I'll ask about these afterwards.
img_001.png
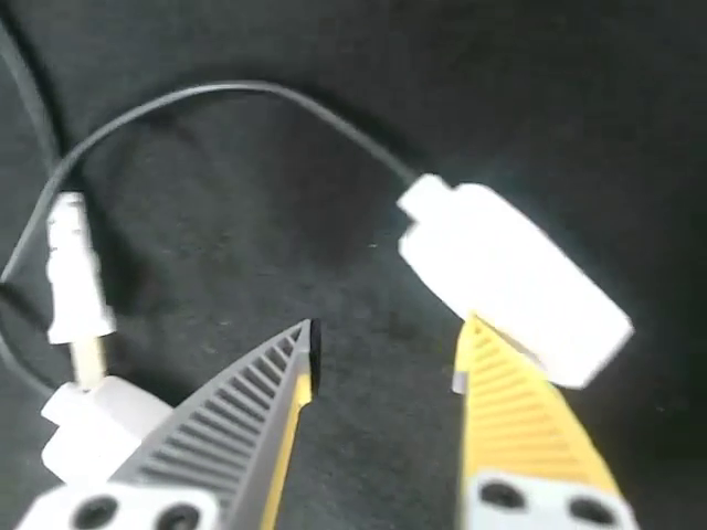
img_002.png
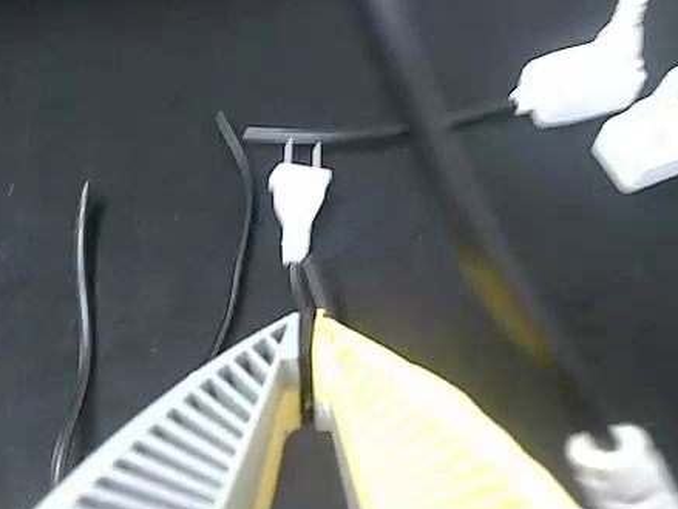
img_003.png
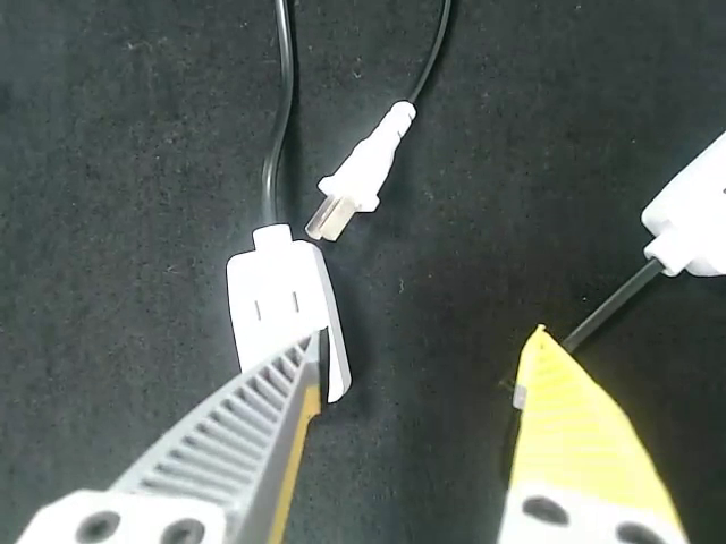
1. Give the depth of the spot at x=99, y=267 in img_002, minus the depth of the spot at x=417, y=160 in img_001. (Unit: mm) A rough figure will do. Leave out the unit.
142
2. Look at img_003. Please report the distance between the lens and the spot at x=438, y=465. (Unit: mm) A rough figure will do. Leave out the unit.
162
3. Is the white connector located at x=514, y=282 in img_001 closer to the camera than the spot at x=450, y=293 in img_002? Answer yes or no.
yes
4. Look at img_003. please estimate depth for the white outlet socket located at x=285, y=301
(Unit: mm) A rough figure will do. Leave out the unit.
151
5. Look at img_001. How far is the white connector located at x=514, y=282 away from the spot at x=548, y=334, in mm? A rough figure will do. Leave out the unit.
15
